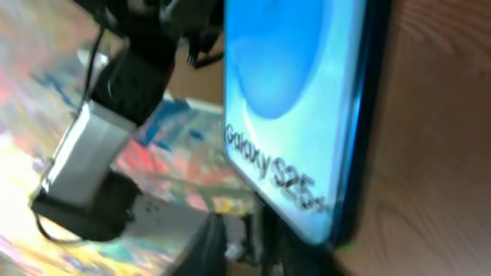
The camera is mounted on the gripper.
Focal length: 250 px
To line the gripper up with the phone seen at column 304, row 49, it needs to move 0.6 inches to the right.
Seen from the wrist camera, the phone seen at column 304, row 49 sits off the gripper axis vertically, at 2.6 inches up.
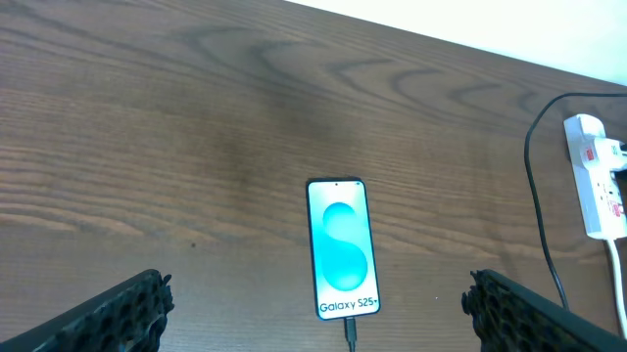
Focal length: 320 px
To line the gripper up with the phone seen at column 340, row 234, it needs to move 1.1 inches to the right.
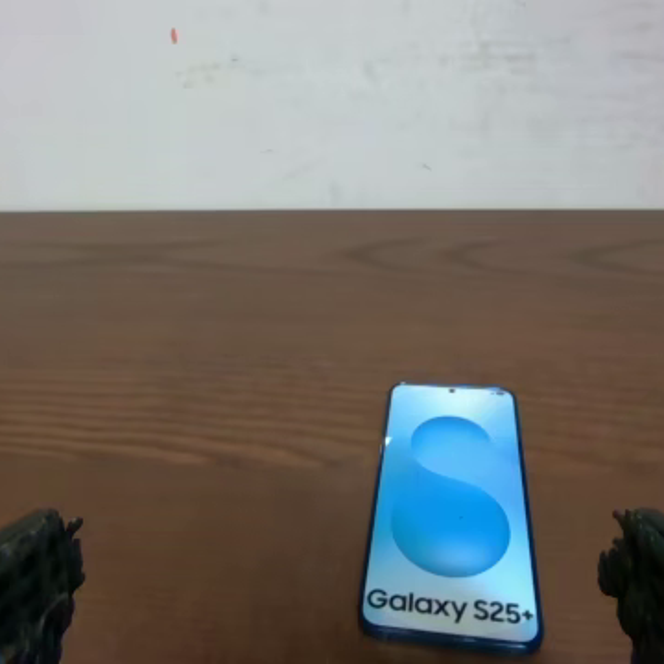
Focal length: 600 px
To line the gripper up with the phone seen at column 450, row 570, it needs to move 1.9 inches to the right.
